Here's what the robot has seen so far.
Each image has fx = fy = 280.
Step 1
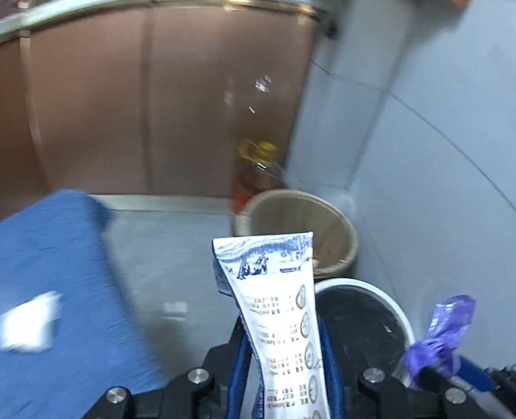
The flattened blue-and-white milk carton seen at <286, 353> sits 9.0cm from the camera.
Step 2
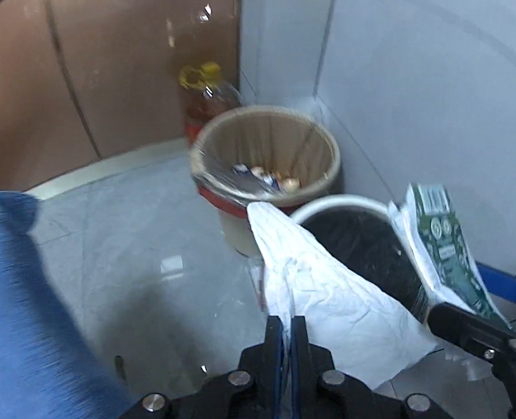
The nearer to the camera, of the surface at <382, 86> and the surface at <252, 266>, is the surface at <382, 86>.
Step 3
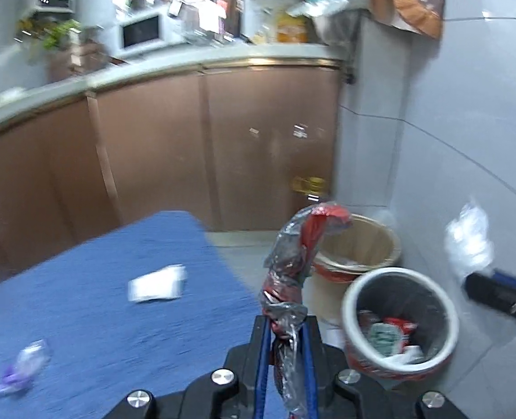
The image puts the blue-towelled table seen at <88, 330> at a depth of 29.0cm.
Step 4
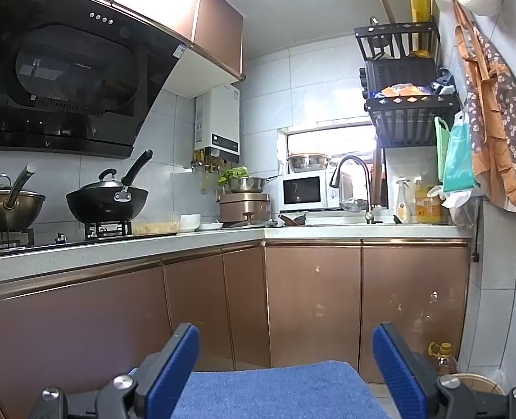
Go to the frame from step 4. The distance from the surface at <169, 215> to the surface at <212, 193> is 41.1cm.
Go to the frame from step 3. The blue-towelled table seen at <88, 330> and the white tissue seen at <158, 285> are 12.0cm apart.
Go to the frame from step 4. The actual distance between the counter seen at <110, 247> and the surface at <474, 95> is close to 111.1cm.
